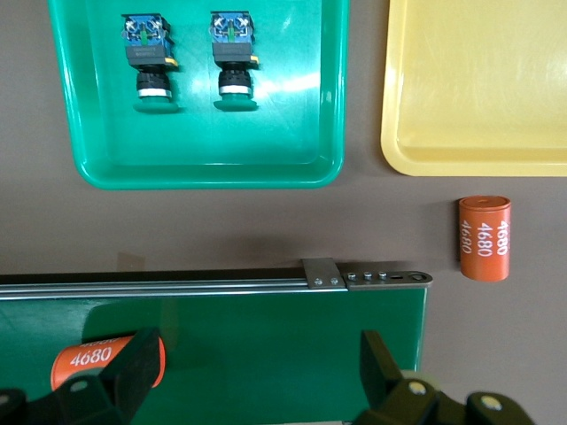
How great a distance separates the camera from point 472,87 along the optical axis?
0.329m

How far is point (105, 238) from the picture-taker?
363 millimetres

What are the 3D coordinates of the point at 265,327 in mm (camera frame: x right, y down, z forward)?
(-19, 105, 318)

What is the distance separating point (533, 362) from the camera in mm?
417

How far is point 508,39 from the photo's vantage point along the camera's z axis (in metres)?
0.318

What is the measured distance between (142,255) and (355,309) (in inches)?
9.04

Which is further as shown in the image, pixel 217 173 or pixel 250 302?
pixel 217 173

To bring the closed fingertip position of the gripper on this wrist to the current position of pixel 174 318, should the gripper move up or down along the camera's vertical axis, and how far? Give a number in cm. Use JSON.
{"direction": "down", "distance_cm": 3.6}

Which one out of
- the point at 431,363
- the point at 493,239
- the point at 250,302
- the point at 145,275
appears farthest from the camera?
the point at 431,363

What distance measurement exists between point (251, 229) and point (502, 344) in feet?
1.093

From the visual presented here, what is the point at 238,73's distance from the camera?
29.9 cm

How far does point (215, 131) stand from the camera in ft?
1.101

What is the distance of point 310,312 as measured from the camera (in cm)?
31.6

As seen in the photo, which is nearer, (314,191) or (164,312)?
(164,312)

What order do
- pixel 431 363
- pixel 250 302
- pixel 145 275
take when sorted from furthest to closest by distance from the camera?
pixel 431 363 → pixel 145 275 → pixel 250 302

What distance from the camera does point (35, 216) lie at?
0.354 metres

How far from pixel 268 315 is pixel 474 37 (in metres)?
0.322

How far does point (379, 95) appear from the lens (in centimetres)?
32.9

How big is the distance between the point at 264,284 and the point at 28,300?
0.699 feet

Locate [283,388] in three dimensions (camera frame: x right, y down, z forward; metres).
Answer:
(-0.002, 0.172, 0.337)

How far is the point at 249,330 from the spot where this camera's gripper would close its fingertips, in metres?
0.164

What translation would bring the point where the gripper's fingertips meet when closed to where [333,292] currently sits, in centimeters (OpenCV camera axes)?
(5.4, 1.2, 14.7)

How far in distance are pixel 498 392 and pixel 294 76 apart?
45.2cm

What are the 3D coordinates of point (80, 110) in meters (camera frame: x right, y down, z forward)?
(-0.188, -0.095, 0.310)

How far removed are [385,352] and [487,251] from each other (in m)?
0.267

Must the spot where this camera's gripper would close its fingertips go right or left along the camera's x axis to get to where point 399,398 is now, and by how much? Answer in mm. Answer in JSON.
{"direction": "right", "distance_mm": 44}

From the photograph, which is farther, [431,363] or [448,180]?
[431,363]
